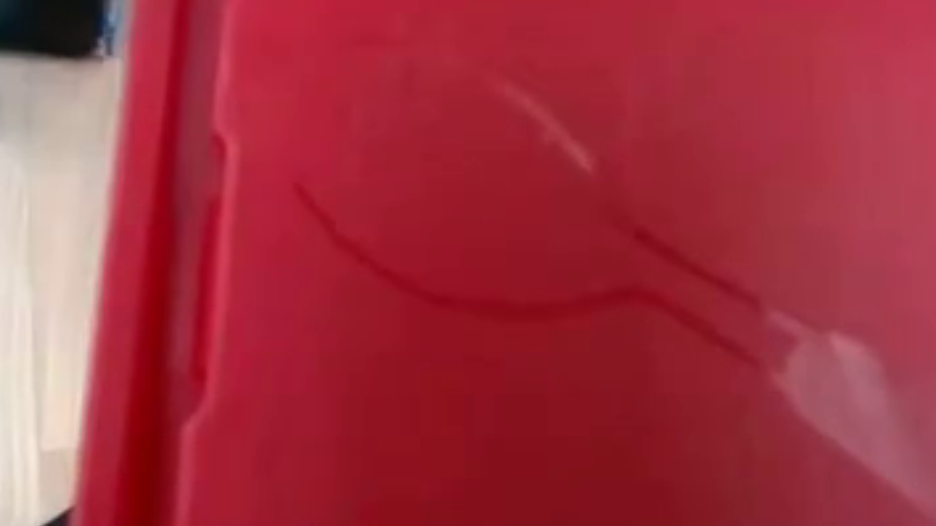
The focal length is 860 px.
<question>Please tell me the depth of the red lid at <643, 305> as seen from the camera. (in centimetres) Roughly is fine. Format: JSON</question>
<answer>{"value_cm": 5}</answer>
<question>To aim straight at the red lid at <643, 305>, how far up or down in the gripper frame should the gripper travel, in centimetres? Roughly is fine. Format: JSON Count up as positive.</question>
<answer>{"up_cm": 4}</answer>
